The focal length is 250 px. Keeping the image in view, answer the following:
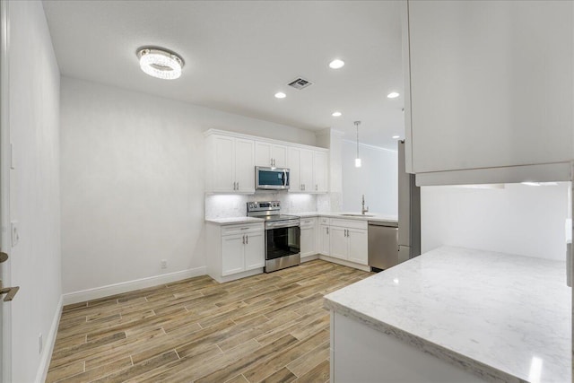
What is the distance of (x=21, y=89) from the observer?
1.43 meters

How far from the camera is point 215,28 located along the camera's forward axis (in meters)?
2.22

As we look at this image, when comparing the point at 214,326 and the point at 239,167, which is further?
the point at 239,167

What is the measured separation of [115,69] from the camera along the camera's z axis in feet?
9.62

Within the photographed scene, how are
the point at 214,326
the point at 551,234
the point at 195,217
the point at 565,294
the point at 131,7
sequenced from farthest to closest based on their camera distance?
the point at 195,217 → the point at 214,326 → the point at 131,7 → the point at 551,234 → the point at 565,294

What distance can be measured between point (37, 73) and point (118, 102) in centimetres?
169

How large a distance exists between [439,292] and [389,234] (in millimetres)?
3107

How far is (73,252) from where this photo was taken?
310 centimetres

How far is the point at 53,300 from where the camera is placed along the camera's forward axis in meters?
2.41

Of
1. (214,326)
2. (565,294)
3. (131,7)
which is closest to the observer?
(565,294)

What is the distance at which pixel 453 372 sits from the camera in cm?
68

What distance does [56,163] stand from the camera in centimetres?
274

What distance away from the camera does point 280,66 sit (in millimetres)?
2887

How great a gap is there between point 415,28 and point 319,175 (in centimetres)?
478

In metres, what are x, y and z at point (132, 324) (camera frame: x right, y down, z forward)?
(-1.61, 1.38, 2.60)

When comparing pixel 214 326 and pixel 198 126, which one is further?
pixel 198 126

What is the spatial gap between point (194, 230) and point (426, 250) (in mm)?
3345

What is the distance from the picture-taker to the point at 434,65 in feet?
2.53

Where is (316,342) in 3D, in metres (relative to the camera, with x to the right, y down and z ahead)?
(0.26, 1.36, 2.25)

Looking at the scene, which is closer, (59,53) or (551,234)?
(551,234)

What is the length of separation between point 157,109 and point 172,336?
305 centimetres

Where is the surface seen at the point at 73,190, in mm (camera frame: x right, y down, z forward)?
(-2655, -11, 3107)

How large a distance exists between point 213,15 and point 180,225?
2.92 meters
